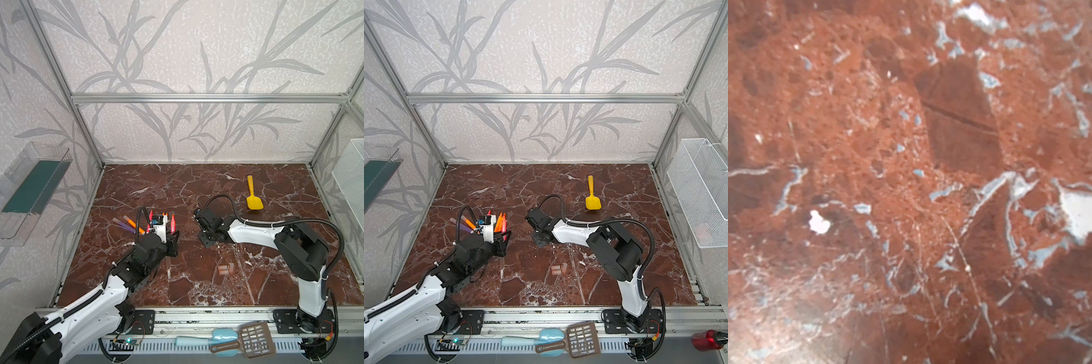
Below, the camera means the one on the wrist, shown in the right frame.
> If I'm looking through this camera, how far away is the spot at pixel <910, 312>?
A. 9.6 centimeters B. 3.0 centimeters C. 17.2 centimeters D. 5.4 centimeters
A.
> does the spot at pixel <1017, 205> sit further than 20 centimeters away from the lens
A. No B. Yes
A.
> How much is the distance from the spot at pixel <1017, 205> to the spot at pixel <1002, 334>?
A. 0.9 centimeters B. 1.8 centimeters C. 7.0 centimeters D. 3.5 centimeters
D.
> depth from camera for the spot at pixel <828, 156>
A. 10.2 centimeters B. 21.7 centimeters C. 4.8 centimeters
A.
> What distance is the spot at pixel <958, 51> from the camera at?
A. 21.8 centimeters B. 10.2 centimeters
B.
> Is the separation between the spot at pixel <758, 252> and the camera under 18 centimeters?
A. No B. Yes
B.
